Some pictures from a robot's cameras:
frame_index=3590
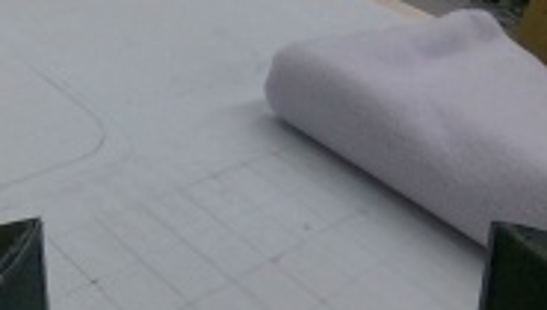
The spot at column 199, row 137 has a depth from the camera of 28.5 cm.
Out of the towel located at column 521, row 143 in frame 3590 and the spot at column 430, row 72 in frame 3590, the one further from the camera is the spot at column 430, row 72 in frame 3590.
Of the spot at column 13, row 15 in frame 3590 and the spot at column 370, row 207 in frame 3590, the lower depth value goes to the spot at column 370, row 207 in frame 3590.
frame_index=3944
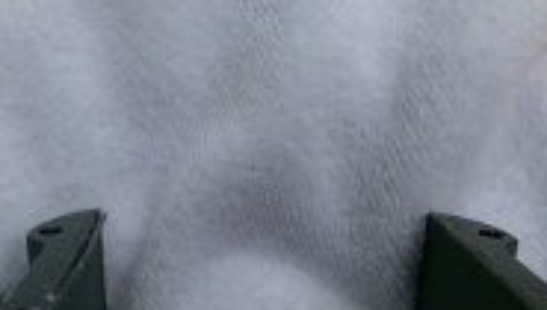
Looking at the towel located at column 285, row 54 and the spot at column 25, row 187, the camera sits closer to the spot at column 25, row 187.
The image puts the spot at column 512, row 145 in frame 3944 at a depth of 10.8 cm.
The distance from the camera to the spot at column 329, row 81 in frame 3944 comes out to 12.1 cm.
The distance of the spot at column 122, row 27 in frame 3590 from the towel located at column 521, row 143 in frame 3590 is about 22.1 cm.
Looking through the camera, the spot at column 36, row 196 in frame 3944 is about 10.3 cm away.
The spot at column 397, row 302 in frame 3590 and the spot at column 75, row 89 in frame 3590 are 17.0 cm apart.
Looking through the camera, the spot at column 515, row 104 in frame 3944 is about 10.8 cm away.
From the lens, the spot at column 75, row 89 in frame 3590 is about 29.2 cm away.
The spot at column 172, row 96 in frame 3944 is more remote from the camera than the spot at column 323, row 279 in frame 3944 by 2.1 cm.
